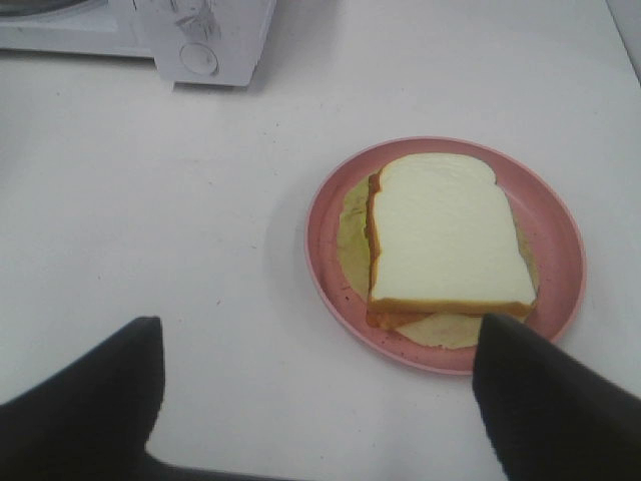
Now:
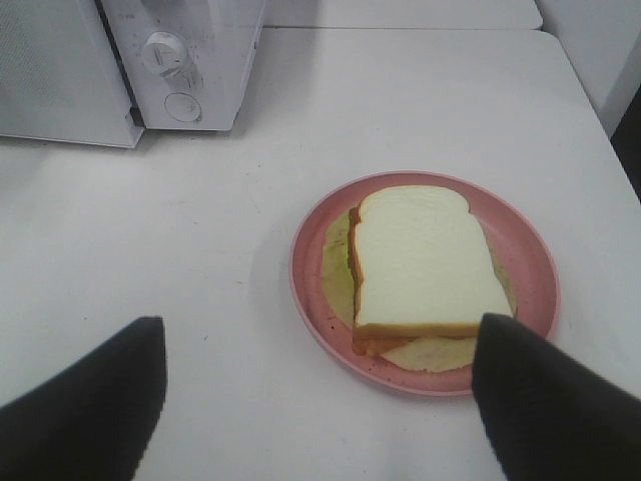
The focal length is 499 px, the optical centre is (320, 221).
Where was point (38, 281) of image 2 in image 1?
[50, 236]
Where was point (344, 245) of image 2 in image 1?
[361, 213]
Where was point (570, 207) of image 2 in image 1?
[603, 182]
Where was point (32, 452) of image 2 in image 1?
on the gripper
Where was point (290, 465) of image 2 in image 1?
[299, 434]
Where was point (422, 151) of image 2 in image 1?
[448, 115]
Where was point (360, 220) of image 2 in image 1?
[379, 189]
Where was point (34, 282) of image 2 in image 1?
[46, 236]
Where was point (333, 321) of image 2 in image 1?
[347, 291]
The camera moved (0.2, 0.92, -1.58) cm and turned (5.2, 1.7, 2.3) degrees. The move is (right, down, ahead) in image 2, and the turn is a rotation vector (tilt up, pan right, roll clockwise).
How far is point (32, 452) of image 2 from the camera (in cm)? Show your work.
In image 1: it moves with the camera, so can't triangulate
Depth by eye ≈ 6.6 cm
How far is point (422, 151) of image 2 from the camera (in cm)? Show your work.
In image 1: (448, 115)
Lens distortion: small
Corrected for the turn = (448, 115) rotated by (-5.2, -1.7, -2.3) degrees = (427, 158)
Shift in y = 158 - 151 = 7 px, too small to triangulate
Depth by eye ≈ 52.9 cm
